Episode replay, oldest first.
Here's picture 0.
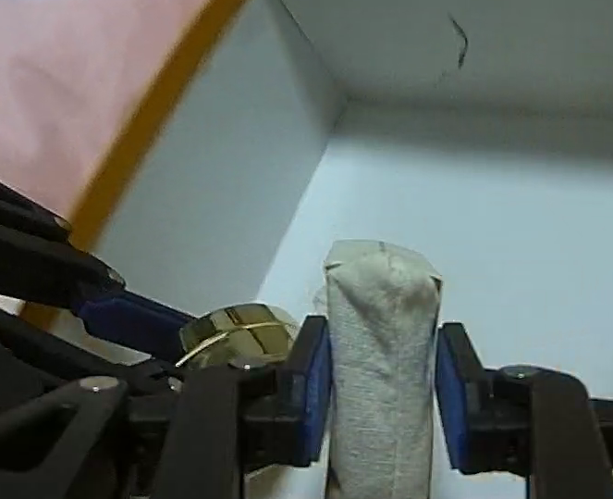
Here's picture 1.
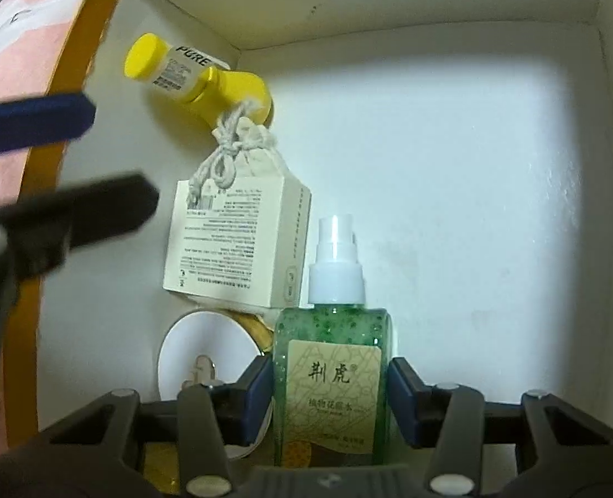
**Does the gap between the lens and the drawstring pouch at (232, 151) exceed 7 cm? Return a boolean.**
true

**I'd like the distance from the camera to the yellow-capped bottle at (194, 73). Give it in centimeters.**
15.8 cm

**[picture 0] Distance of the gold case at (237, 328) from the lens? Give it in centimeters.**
21.6 cm

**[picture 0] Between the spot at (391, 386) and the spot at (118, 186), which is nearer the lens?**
the spot at (391, 386)

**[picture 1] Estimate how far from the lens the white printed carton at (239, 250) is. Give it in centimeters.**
17.4 cm

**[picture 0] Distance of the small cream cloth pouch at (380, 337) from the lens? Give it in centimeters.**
13.0 cm

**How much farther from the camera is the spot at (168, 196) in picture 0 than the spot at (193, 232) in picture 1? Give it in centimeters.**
9.0 cm

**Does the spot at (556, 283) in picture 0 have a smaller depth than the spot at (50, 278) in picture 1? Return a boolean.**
false

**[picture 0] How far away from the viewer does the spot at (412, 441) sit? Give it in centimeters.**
12.9 cm

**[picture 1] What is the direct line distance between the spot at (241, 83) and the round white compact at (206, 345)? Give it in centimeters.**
12.0 cm

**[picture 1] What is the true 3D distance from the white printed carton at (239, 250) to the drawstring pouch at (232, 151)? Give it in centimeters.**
4.5 cm

